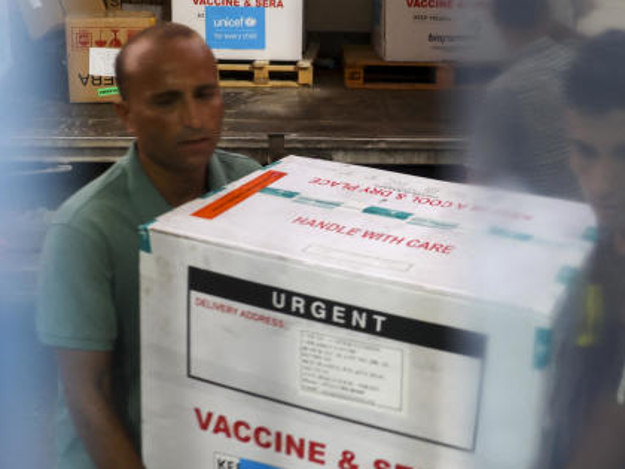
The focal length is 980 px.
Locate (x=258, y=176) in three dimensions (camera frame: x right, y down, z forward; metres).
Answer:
(-0.07, -0.07, 1.23)

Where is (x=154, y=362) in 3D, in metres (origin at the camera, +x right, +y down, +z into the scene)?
(-0.17, 0.14, 1.06)

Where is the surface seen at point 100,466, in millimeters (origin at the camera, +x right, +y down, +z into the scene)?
(-286, 317, 1368)

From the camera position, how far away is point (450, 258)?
35.1 inches

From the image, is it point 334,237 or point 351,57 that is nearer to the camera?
point 334,237

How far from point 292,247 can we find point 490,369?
0.26m

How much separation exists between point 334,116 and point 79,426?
3.14 metres

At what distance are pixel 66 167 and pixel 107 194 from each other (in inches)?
105

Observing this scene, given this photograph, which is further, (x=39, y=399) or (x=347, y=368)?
(x=39, y=399)

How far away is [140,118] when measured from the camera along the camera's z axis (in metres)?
1.58

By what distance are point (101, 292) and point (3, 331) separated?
1.13 ft

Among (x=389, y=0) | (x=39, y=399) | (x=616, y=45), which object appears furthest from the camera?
(x=389, y=0)

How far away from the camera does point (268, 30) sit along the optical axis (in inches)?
197

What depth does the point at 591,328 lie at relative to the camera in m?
0.68

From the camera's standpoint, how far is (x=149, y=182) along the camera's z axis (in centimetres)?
155

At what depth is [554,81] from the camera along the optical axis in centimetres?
66

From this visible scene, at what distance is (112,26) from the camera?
445 cm

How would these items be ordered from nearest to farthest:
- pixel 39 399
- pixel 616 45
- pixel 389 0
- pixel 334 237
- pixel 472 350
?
pixel 616 45
pixel 472 350
pixel 334 237
pixel 39 399
pixel 389 0

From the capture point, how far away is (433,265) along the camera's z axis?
87 cm

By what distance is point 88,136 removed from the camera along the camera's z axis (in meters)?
4.01

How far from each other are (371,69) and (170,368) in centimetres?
433

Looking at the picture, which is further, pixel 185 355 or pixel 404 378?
pixel 185 355

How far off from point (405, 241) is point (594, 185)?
32cm
